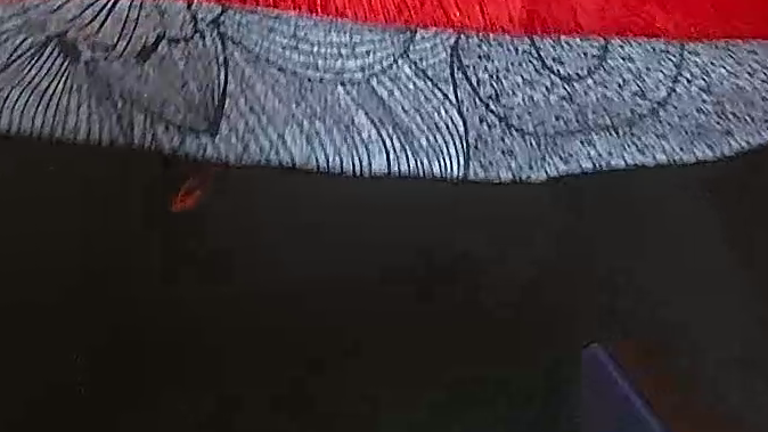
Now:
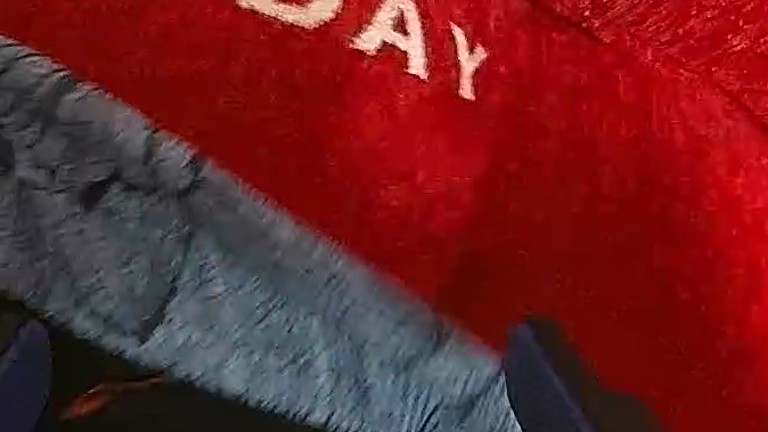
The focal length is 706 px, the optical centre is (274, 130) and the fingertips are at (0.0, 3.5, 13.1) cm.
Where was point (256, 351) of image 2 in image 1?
[305, 121]
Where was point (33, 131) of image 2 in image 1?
[92, 27]
